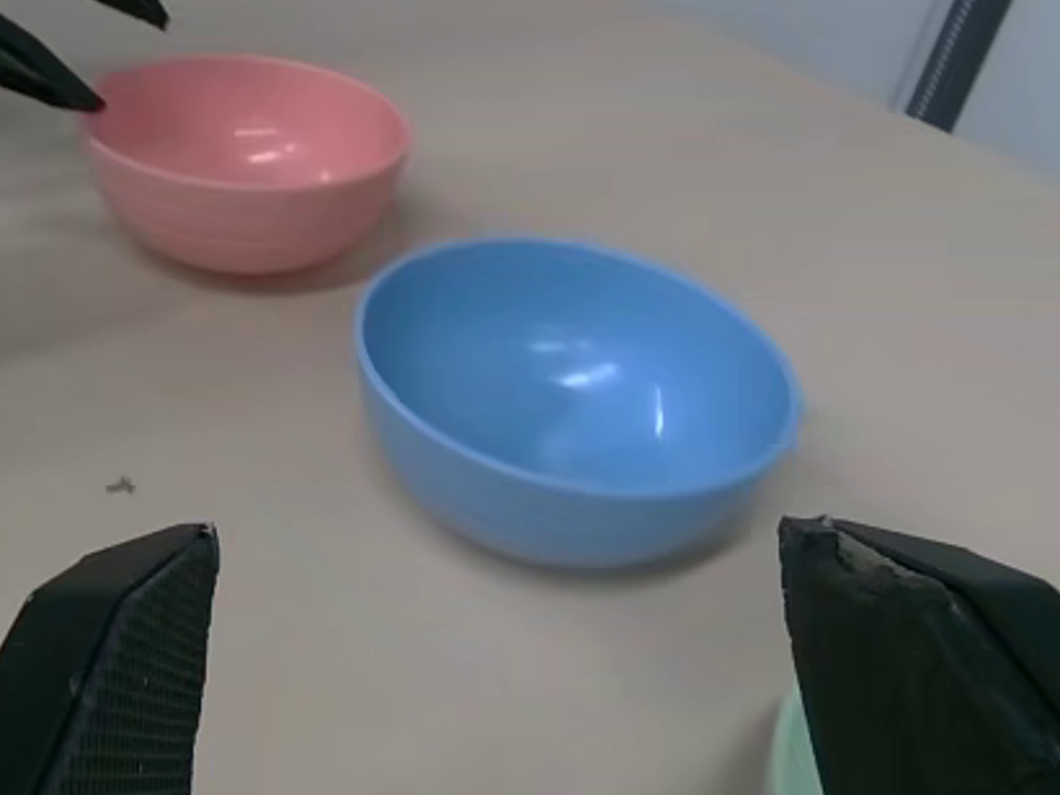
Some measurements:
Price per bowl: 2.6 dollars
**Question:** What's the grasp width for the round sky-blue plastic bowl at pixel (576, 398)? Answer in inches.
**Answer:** ~4.7 in

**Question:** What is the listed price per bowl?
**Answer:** 2.6 dollars

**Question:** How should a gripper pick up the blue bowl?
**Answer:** Pinch its rim gently.

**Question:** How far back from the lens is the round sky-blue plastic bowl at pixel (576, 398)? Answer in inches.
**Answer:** ~13.4 in

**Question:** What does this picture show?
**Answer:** It shows a close view of colourful bowls on a light tabletop, seen from between two dark gripper fingers.

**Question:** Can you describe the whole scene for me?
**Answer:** A blue bowl sits in the middle of a plain, light-coloured table, with a pink bowl behind it to the left and a bit of something pale green at the bottom right. Dark gripper fingers reach in at the lower left and lower right, and more dark pointed tips are near the pink bowl. A dark strip stands against a pale background at the top right.

